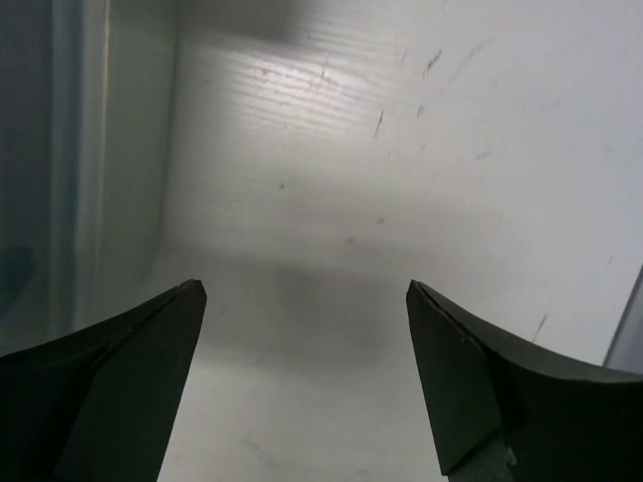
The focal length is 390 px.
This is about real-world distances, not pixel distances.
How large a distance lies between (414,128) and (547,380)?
0.639ft

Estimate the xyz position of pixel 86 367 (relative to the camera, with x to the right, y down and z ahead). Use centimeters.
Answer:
(-4.6, 2.4, 7.8)

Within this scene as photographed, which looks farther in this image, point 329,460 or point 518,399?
point 329,460

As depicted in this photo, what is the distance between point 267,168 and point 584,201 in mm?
203

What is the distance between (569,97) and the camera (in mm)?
234

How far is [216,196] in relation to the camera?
23.3 centimetres

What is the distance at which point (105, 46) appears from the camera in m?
0.209

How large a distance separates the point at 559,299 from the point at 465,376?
21.6 cm

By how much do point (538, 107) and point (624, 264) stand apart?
0.124 metres

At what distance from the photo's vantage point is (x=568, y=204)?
251mm

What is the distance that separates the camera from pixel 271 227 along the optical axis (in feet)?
0.788

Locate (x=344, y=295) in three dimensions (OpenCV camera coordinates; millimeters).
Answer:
(16, 31, 253)

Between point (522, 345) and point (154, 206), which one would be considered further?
point (154, 206)

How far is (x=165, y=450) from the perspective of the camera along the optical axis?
11.8 cm

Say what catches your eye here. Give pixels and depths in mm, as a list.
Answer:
- toolbox wall (121, 140): 222 mm

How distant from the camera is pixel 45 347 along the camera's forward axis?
85 mm

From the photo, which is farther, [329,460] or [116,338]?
[329,460]

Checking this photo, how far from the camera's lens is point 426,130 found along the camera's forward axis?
0.763 ft
